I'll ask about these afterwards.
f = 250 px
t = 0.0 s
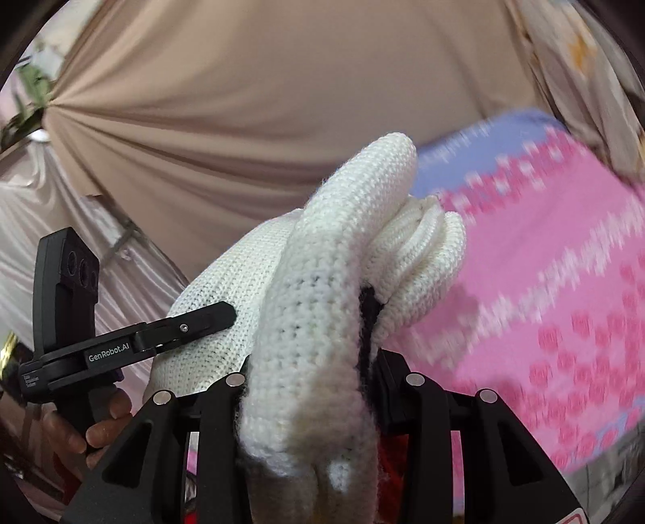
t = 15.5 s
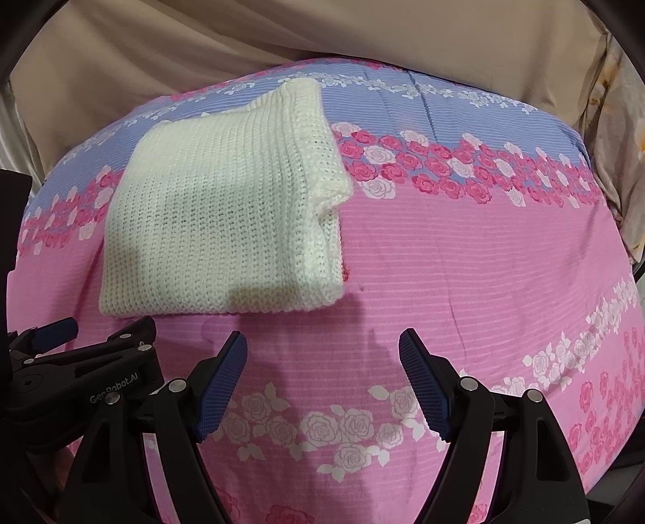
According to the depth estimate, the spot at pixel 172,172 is 16.7 cm from the camera.
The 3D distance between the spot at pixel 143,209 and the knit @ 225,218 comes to 7.8 cm.
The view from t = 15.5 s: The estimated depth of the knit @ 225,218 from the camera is 15.7 cm.
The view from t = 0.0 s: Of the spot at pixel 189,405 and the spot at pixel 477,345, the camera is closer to the spot at pixel 189,405.
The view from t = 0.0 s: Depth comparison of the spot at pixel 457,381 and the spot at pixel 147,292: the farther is the spot at pixel 147,292.
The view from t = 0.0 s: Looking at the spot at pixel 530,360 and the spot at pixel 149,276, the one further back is the spot at pixel 149,276.
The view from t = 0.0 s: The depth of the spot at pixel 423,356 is 32.1 cm.
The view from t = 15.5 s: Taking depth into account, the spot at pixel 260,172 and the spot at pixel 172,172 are 8.1 cm apart.
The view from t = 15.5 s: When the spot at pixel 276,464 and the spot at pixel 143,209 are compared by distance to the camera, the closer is the spot at pixel 276,464.
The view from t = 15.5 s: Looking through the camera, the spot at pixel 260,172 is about 16.3 cm away.
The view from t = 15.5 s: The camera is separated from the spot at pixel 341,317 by 18.3 cm.
